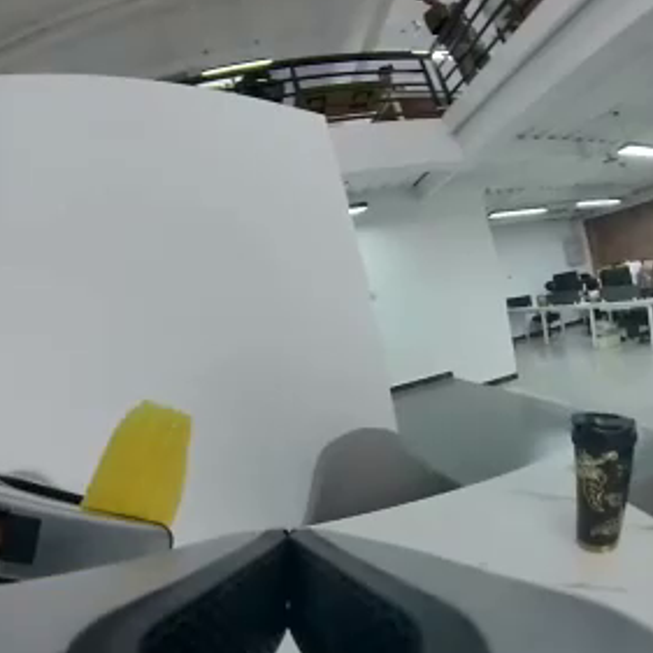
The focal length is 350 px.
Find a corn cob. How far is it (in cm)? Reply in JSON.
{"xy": [138, 465], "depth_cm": 17.4}
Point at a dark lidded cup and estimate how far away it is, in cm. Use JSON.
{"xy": [600, 475], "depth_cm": 34.8}
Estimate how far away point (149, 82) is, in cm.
127.1
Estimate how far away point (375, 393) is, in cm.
149.7
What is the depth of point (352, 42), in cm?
447.1
